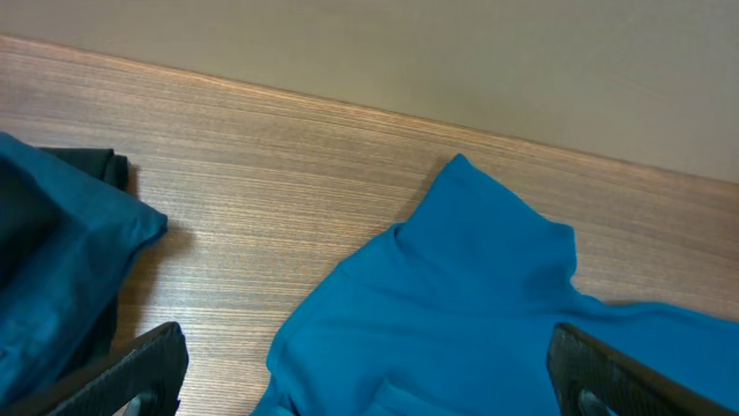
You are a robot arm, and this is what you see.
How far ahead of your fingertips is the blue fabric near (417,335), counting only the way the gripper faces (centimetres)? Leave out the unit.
18.4

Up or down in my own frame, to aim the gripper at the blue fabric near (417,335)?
down

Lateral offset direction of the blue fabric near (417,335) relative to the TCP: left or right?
right

